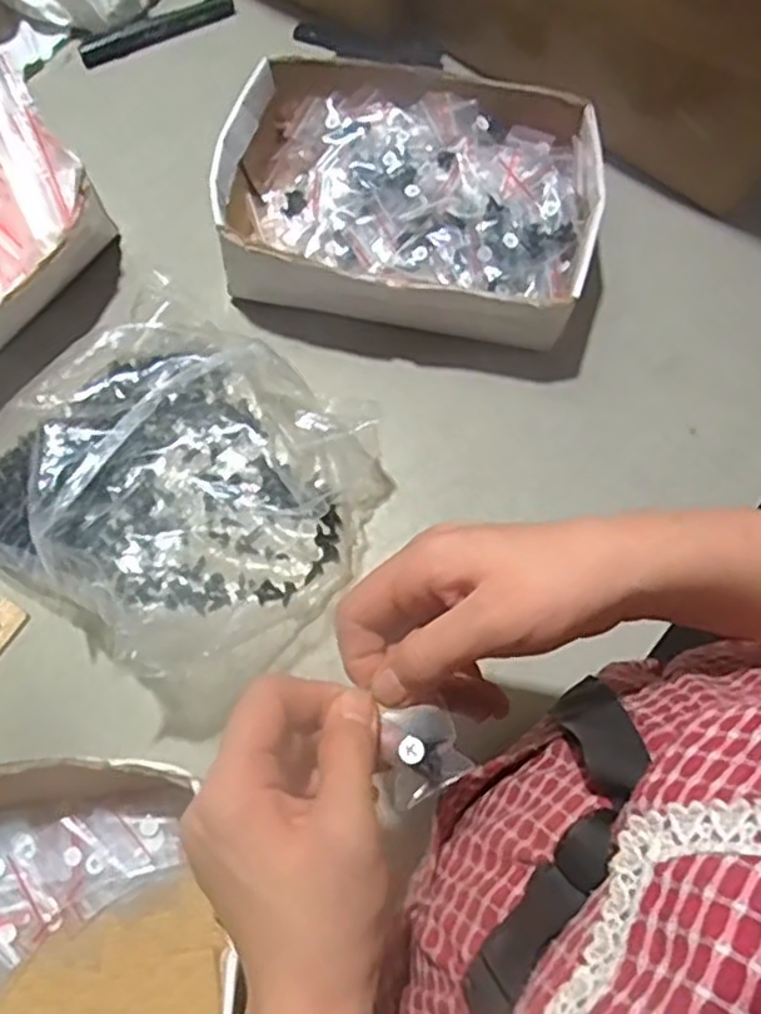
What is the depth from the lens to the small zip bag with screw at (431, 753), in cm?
33.6
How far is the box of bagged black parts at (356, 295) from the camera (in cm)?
56.1
